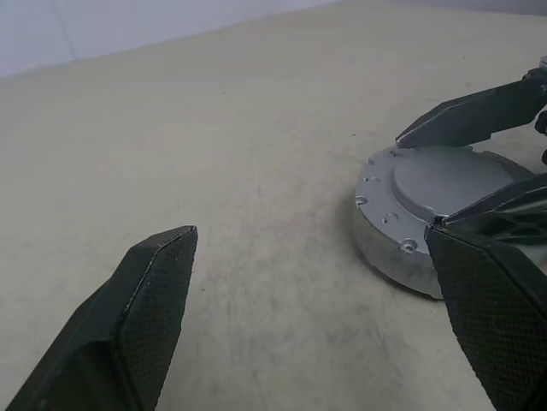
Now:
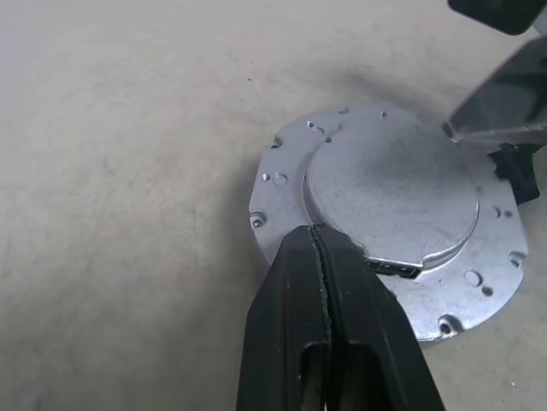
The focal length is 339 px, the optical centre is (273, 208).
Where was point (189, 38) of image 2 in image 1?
[307, 110]
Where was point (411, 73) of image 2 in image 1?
hidden
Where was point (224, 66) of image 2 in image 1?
[333, 124]
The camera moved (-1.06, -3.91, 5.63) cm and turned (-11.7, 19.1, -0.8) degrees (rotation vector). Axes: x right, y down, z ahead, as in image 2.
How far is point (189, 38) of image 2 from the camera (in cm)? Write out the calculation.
In image 1: (307, 110)
Lens distortion: small
Without the rotation = (307, 110) rotated by (11.7, -19.1, 0.8) degrees = (192, 25)
Parallax in y = 25 - 38 = -13 px
Pixels from centre = 25 - 208 = -183 px
Depth = (focal length * move down - pixels from centre * move ahead) / parallax = (339 * (-3.91) - (-183) * 5.63) / (-13) = (-1325.49 - (-1030.29)) / (-13) = -295.2 / (-13) = 22.7 cm
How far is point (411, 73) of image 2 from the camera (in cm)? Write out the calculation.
In image 1: hidden, so can't triangulate
Estimated depth ~ 23.6 cm
